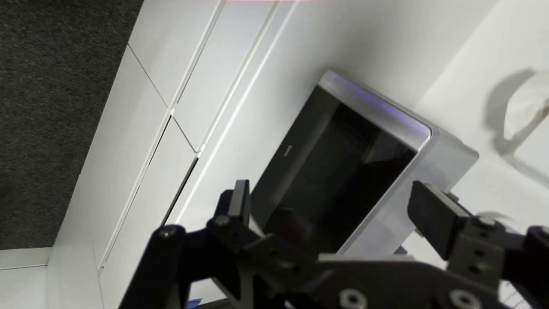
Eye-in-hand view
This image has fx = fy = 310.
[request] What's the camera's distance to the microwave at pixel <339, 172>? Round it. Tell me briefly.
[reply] The depth of the microwave at pixel <339, 172> is 0.55 m.
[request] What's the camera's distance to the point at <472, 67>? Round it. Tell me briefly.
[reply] The depth of the point at <472, 67> is 0.64 m.
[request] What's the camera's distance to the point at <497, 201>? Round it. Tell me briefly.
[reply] The depth of the point at <497, 201> is 0.57 m.
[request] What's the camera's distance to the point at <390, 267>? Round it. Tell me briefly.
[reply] The depth of the point at <390, 267> is 0.09 m.
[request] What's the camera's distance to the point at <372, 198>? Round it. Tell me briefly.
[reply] The depth of the point at <372, 198> is 0.49 m.
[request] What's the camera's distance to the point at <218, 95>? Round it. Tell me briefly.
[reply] The depth of the point at <218, 95> is 0.60 m.
